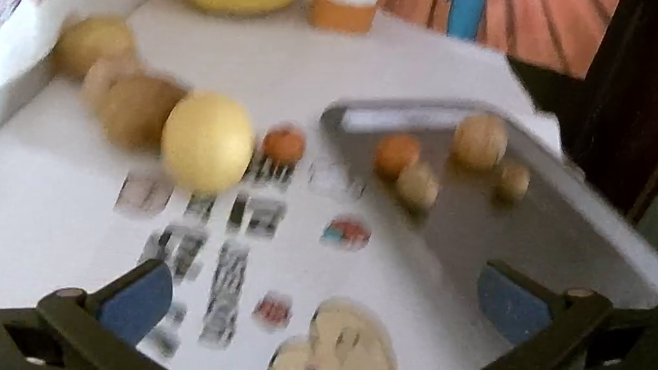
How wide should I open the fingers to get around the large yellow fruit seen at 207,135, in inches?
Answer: Maybe 2.2 in.
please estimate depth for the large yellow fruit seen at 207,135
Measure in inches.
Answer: Around 10.5 in.
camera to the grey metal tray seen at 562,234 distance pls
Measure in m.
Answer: The grey metal tray seen at 562,234 sits about 0.325 m away.
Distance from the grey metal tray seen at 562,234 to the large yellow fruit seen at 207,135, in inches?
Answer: About 10.4 in.
